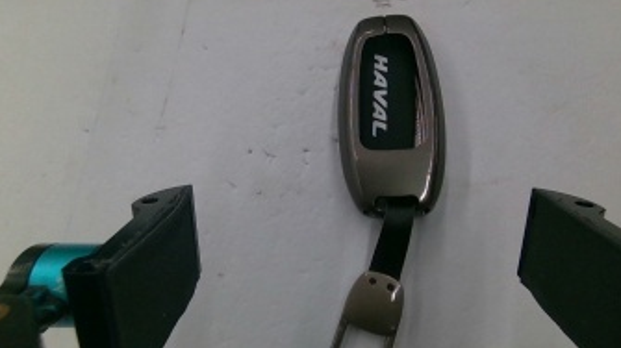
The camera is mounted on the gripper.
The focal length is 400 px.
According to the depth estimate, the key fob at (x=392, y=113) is 16.2 centimetres from the camera.
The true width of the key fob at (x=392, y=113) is 4.0 centimetres.
